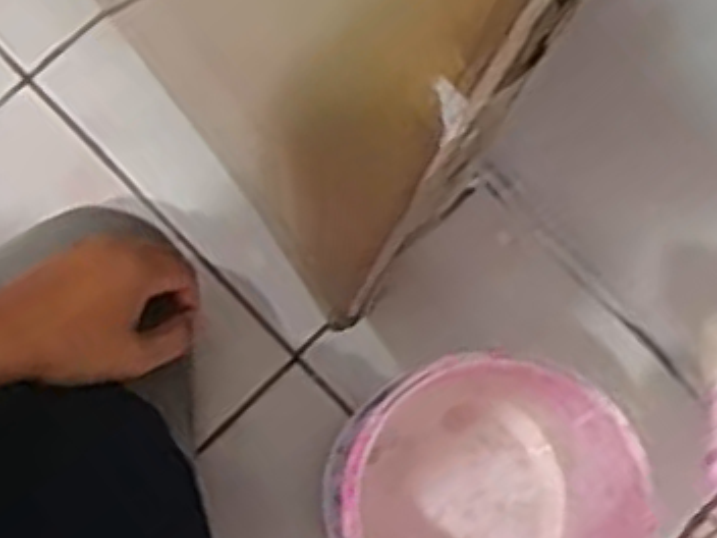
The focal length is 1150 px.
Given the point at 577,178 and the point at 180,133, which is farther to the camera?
the point at 180,133

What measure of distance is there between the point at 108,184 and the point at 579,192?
1.224 ft

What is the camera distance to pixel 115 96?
37.02 inches

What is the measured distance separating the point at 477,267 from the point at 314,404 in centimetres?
17.1

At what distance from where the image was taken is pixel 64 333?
637 millimetres

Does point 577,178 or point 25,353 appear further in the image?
point 577,178

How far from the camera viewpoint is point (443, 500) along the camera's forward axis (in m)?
0.85

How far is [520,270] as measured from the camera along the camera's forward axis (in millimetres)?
916

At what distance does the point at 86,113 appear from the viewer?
93.8cm

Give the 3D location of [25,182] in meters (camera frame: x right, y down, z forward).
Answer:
(-0.267, -0.070, 0.919)

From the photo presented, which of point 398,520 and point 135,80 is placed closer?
point 398,520

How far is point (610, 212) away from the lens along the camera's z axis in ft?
2.78

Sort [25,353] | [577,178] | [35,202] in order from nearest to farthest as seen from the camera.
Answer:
[25,353] < [577,178] < [35,202]

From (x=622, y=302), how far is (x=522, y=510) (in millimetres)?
176

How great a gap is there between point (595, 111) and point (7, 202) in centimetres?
47.9

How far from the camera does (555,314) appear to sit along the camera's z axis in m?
0.91

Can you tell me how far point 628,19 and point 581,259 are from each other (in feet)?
1.08

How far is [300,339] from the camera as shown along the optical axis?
0.89m

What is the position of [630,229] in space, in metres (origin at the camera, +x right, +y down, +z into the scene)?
(0.199, -0.029, 0.848)

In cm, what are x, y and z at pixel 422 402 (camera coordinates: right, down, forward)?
(5.0, 10.5, 90.4)

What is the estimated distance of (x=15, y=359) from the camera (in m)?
0.62

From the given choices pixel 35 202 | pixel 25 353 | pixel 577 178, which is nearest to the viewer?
pixel 25 353

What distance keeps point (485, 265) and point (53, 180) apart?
0.35m
